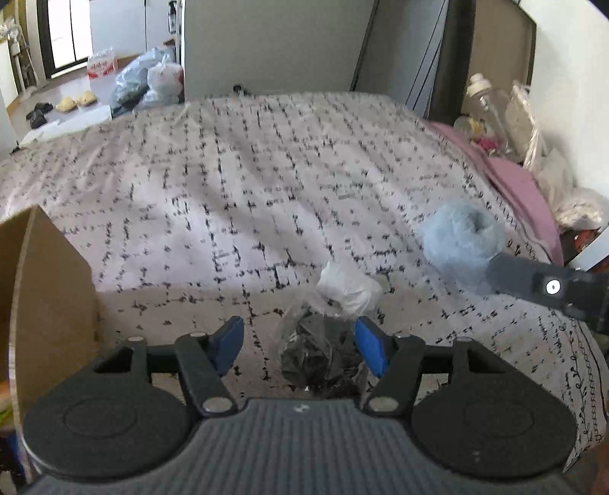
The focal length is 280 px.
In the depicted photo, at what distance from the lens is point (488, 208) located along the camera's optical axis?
0.345 metres

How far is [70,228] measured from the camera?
23.3 centimetres

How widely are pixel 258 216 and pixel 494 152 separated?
1.904ft

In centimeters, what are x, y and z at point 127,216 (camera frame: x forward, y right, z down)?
(25.7, -18.2, -4.0)

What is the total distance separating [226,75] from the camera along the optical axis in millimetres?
1171

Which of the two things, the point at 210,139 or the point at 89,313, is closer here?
the point at 89,313

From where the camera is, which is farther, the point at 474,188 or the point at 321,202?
the point at 474,188

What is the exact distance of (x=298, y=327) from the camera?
0.611 ft

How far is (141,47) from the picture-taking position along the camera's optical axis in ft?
5.268

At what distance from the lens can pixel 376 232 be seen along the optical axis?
0.292m

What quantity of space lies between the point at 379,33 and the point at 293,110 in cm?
121.5

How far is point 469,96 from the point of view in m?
0.511

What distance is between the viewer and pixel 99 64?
140.5 centimetres

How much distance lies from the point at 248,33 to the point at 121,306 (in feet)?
4.450

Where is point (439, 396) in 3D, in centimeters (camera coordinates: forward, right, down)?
(5.7, 3.4, 3.5)

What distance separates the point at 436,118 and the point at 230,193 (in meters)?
0.552

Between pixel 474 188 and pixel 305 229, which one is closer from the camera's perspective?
pixel 305 229

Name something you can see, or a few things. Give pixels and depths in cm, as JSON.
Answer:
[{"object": "patterned bedspread", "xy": [236, 183], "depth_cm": 30.5}]
